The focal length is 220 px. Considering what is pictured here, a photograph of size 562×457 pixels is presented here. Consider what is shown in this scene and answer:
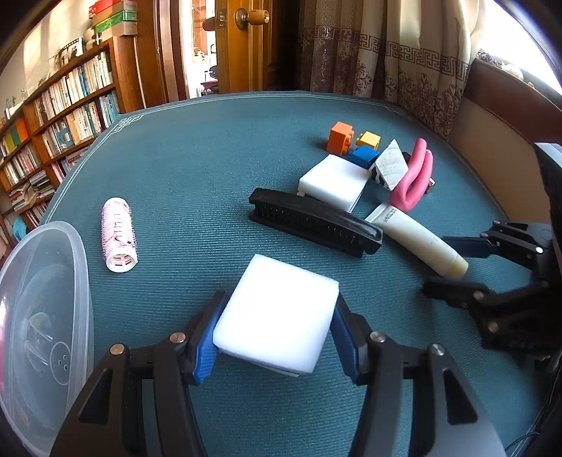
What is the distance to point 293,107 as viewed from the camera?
0.335 meters

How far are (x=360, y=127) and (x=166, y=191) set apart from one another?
29.9 centimetres

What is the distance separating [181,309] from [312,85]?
0.708 m

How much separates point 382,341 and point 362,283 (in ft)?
0.221

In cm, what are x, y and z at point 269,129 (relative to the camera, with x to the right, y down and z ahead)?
(-1.1, -15.2, 27.0)

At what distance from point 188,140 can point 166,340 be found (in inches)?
10.44

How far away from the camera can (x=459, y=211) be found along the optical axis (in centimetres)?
18.8

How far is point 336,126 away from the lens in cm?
21.6

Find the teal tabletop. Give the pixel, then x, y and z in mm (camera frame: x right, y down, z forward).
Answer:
(196,168), at (-86, -76, 211)

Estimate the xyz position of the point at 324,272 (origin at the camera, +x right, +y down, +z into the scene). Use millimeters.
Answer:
(32, 22, 142)

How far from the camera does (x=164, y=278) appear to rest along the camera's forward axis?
0.443 feet

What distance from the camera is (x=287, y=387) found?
0.323 feet

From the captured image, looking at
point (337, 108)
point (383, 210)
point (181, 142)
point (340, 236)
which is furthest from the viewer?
point (337, 108)

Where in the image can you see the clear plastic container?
(42,327)

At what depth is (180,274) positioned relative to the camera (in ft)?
0.453

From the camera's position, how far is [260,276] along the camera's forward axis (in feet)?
0.349

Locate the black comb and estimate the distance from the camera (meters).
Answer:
[314, 221], 0.148 meters

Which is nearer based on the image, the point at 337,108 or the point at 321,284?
the point at 321,284

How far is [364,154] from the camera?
0.604 feet

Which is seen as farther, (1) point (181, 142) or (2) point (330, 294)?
(1) point (181, 142)

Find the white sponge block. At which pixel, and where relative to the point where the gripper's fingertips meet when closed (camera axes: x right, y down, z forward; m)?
(277, 313), offset (0.001, -0.001, -0.036)
